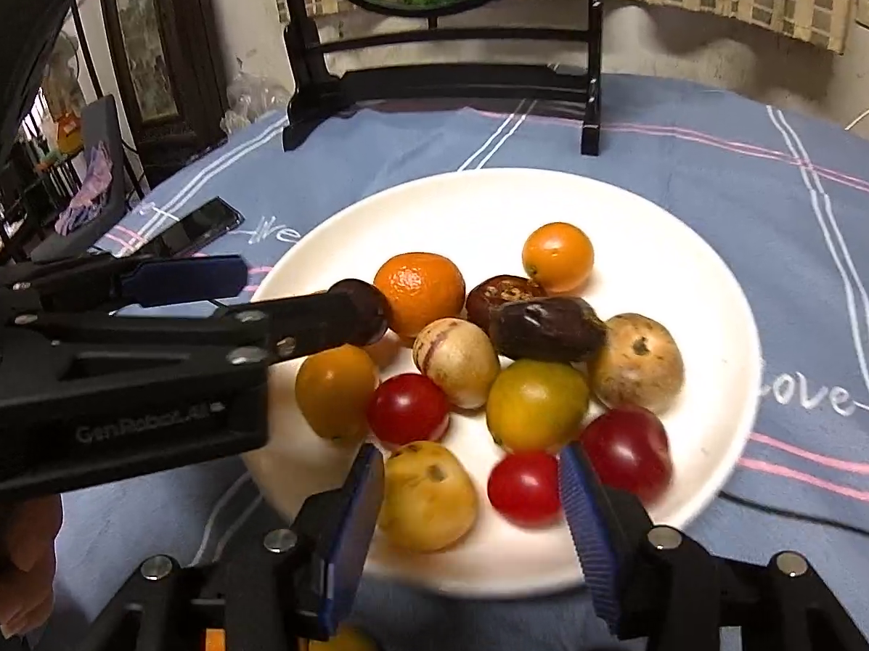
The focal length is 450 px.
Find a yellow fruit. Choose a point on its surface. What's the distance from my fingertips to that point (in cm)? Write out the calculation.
Where the fingertips would meet: at (478, 464), depth ≈ 12.9 cm
Yellow fruit: at (539, 403), depth ≈ 16.1 cm
Forward = object depth - fingertip depth = 16.1 - 12.9 = 3.2 cm
Right of the fingertips ≈ 2.2 cm
Down from the fingertips ≈ -1.4 cm
Distance = √(forward² + right² + down²) = √(3.2² + 2.2² + (-1.4)²) = 4.1 cm
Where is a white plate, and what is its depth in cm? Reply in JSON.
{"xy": [655, 268], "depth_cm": 23.6}
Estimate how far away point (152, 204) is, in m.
0.38
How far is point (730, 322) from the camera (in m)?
0.19
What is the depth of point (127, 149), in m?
1.47
